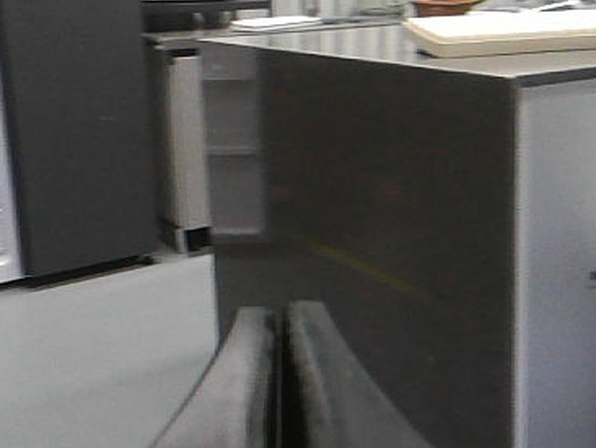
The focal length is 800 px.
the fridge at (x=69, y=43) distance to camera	8.6 ft
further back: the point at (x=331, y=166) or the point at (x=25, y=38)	the point at (x=25, y=38)
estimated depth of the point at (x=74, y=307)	8.6 ft
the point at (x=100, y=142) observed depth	9.1 ft
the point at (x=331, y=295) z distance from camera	4.2 ft
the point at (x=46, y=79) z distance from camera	8.6 ft
